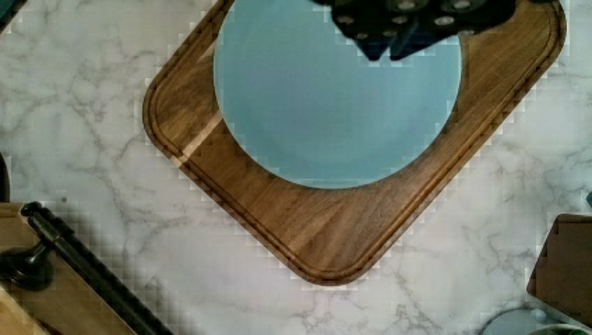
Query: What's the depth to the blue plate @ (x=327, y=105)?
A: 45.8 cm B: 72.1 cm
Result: A: 45.8 cm
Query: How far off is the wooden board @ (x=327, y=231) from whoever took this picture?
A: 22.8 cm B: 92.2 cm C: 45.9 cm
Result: C: 45.9 cm
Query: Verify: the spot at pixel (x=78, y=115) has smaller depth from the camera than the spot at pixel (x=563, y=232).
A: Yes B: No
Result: B: No
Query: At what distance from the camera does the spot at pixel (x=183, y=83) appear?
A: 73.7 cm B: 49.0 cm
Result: B: 49.0 cm
